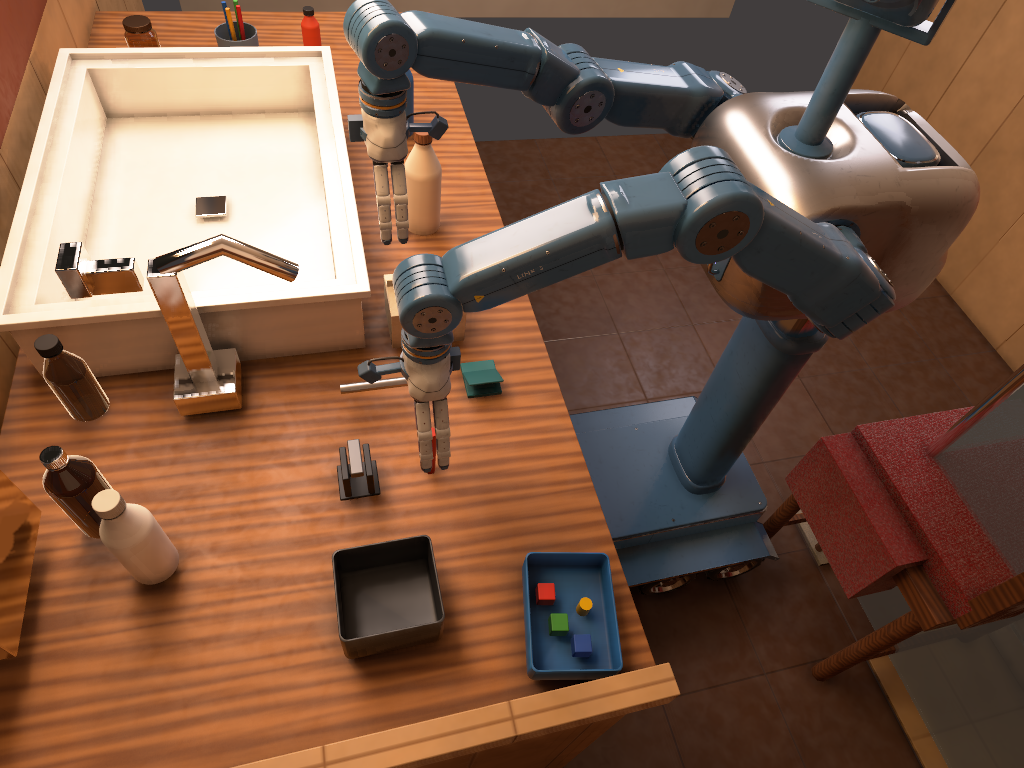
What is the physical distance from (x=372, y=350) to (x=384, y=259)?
0.23 m

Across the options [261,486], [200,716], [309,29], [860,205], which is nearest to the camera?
[200,716]

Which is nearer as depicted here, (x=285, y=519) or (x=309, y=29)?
(x=285, y=519)

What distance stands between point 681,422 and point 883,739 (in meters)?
0.94

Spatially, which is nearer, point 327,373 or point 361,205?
point 327,373

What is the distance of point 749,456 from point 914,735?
0.85m

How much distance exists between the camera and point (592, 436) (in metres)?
1.86

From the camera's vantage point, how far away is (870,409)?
2384 millimetres

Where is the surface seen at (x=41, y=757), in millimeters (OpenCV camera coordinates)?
(-541, 430, 778)

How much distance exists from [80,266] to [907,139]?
116.4cm

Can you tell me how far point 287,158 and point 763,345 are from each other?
3.477 feet

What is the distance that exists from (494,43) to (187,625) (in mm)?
842

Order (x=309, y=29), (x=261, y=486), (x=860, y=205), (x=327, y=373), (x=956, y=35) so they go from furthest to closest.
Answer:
(x=956, y=35)
(x=309, y=29)
(x=327, y=373)
(x=261, y=486)
(x=860, y=205)

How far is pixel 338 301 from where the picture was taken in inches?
42.61

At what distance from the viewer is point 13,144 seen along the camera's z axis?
118.2 centimetres

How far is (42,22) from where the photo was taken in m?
1.38

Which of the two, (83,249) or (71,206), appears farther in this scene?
(71,206)

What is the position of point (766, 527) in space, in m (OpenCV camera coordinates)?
(0.725, 0.409, 1.926)

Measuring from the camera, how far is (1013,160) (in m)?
2.48

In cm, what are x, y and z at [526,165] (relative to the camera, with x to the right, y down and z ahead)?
(6.4, -97.2, 300.9)

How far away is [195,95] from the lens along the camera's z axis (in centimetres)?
144.8

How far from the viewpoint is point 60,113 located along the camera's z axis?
49.57 inches

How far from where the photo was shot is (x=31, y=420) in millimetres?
1031
